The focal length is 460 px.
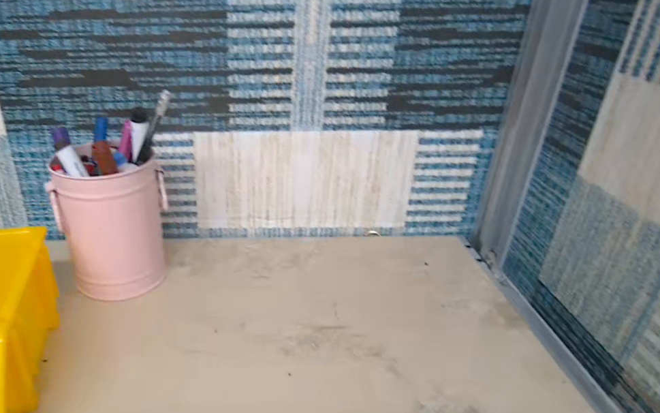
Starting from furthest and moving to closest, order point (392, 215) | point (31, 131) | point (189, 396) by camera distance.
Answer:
point (392, 215)
point (31, 131)
point (189, 396)

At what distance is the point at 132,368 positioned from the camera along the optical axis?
1.073ft

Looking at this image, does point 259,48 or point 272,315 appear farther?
point 259,48

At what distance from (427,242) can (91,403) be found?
392mm

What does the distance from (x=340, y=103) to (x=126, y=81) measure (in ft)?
0.765

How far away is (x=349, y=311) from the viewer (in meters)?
0.426

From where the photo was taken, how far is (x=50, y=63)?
0.464m

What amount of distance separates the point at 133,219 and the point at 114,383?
5.35 inches

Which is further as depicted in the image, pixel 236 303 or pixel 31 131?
pixel 31 131

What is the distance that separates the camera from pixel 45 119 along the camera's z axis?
0.481 m

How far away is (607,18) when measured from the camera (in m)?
0.473

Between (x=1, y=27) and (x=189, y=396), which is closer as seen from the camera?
(x=189, y=396)

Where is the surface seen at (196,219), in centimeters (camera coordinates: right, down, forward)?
(-16.7, 1.6, 55.1)

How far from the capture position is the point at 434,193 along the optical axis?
0.590 metres

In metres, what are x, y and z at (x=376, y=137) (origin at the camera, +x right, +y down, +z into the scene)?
(0.046, -0.068, 0.556)

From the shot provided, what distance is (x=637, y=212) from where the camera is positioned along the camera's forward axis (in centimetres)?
42.5

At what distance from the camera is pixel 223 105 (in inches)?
20.23

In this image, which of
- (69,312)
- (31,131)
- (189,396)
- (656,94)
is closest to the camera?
(189,396)

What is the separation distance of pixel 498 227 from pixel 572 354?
15.7 cm

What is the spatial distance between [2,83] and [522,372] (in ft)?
1.848

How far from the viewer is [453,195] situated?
59.4cm

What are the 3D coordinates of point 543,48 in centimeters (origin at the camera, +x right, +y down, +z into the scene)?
(19.7, -13.7, 52.0)

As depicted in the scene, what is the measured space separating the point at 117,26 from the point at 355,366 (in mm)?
388
